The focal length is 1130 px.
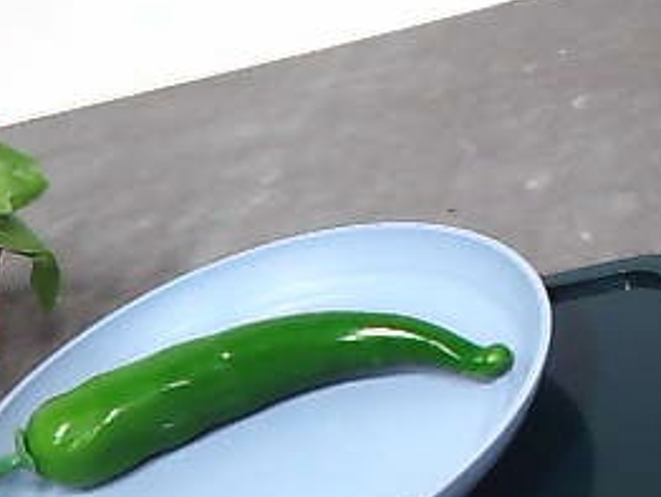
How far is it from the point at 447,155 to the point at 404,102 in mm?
90

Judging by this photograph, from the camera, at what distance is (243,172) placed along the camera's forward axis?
62.7 centimetres

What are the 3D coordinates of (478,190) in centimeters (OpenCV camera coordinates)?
(6.6, -2.6, 51.3)

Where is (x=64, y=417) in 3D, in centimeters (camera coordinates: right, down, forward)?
(-8.6, 5.5, 38.0)

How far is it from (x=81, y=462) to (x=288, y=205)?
8.58 inches

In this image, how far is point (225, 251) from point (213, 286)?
0.094 metres

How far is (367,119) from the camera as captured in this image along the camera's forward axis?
24.98 inches

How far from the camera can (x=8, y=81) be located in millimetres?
831

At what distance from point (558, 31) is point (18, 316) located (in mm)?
329

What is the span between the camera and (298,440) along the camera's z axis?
1.229 ft

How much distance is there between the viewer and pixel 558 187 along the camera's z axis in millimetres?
486

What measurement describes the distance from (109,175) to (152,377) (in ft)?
1.061

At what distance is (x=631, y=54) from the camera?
1.937 ft

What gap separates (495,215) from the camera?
48.5 cm

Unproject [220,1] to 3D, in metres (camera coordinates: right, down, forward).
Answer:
(-0.068, -0.157, 0.772)

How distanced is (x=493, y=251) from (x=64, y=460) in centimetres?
15.7

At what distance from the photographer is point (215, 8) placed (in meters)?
0.774

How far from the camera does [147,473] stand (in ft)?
1.270
